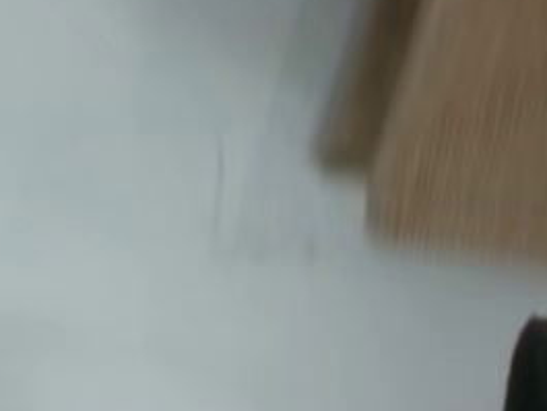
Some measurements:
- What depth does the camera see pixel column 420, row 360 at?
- It's about 41.8 cm away.
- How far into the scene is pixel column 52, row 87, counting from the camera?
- It's 37.4 cm away.
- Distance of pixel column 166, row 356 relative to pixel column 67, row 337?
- 3.2 cm or so.
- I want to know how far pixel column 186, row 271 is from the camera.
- About 39.7 cm from the camera.
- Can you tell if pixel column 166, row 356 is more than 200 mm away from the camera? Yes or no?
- Yes
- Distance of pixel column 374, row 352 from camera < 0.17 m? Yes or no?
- No
